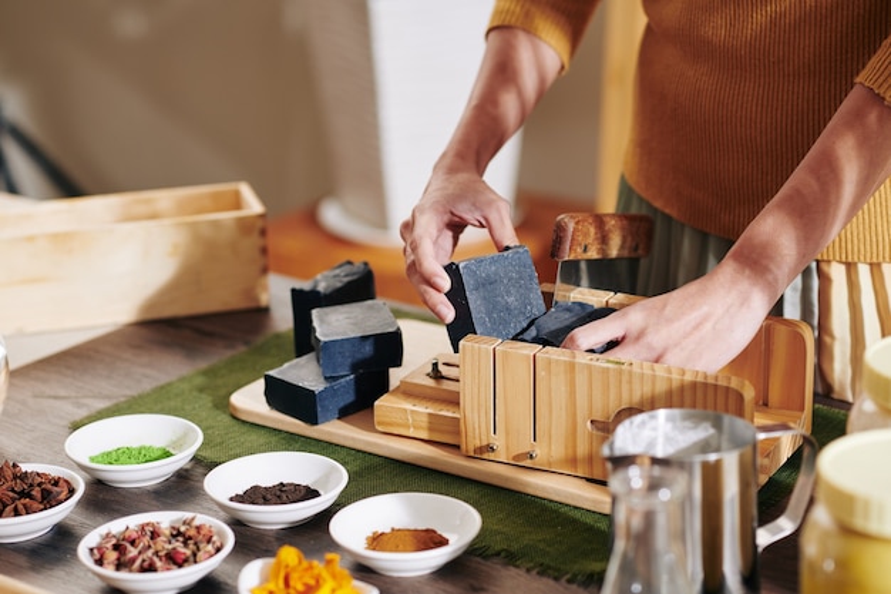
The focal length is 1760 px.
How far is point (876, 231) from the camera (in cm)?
121.5
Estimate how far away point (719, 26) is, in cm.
123.2
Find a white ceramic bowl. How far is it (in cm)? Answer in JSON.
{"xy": [406, 517], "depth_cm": 104.0}
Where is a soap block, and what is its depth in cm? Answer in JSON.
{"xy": [320, 391], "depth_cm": 117.5}
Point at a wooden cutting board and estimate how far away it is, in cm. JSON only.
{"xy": [414, 447], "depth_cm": 114.0}
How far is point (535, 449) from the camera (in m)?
1.101
